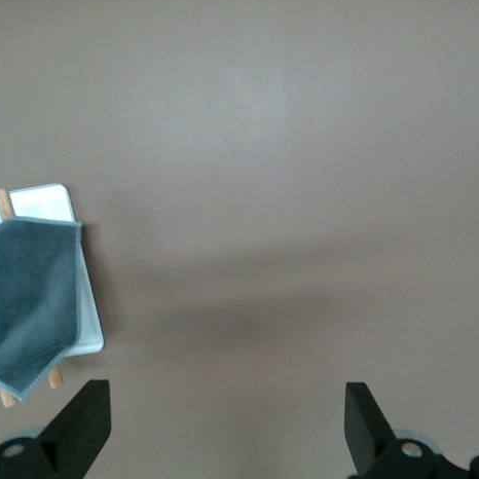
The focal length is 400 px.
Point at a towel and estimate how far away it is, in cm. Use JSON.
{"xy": [12, 273], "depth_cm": 44.0}
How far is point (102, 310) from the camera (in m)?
0.560
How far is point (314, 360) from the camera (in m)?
0.577
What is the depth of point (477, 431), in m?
0.601
